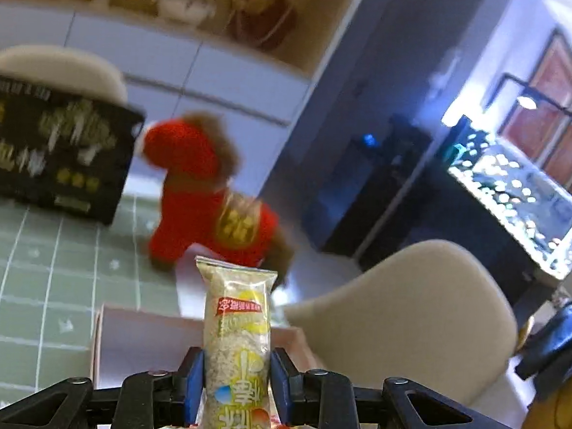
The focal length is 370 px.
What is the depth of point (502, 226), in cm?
144.7
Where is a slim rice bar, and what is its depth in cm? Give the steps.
Pixel: (237, 336)
Opposite edges: (204, 355), (269, 355)
Size in pixels = 269 - 204 = 65 px
Actual size ≈ 2.6 cm
Depth = focal length × actual size / size in pixels = 370 × 2.6 / 65 = 14.8 cm
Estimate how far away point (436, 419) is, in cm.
7.7
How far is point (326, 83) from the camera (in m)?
2.661
